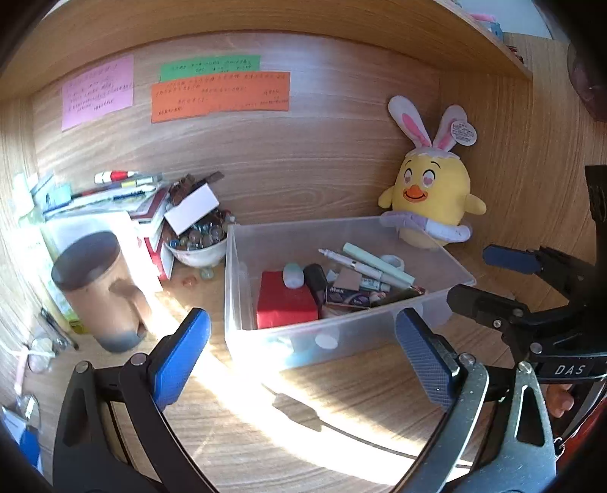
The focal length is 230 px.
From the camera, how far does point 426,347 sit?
3.03 inches

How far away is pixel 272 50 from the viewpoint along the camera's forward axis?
24.8 centimetres

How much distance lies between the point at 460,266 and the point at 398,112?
28.3cm

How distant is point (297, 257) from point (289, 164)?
0.503ft

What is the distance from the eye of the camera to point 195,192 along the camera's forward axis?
26.8 centimetres

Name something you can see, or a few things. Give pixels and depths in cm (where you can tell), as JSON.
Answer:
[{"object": "brown mug", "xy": [99, 288]}, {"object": "small Max box", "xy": [347, 298], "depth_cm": 23.5}, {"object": "white box", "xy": [192, 209], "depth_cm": 27.3}, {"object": "pale green eraser", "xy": [293, 274], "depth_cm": 27.2}, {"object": "red box", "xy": [286, 300], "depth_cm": 22.4}, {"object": "clear plastic bin", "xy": [243, 303]}]

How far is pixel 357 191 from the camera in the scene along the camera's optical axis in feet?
1.41

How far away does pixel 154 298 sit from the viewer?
263 millimetres

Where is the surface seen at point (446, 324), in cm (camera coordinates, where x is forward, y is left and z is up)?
(24.6, -18.3, -10.1)

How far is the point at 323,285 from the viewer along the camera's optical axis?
0.877ft

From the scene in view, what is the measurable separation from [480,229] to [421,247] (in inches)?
6.72

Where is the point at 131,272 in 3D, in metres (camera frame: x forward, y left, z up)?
(0.223, 0.206, -0.032)

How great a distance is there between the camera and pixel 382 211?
0.47 meters

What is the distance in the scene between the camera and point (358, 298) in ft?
0.78

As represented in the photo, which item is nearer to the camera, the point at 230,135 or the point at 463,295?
the point at 463,295

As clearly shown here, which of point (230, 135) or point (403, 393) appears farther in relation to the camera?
point (230, 135)

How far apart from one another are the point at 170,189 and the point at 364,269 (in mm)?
298

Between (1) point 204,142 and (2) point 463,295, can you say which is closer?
(2) point 463,295
